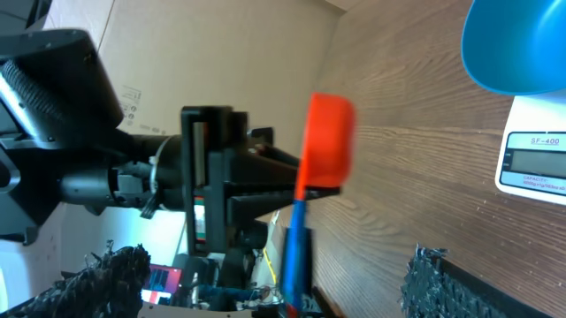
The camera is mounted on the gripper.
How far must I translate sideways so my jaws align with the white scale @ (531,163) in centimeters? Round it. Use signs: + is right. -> +24
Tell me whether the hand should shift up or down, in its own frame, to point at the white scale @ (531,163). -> down
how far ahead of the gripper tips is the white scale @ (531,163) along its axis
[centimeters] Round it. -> 18
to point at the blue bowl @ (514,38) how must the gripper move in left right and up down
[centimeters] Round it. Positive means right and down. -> (+23, -6)
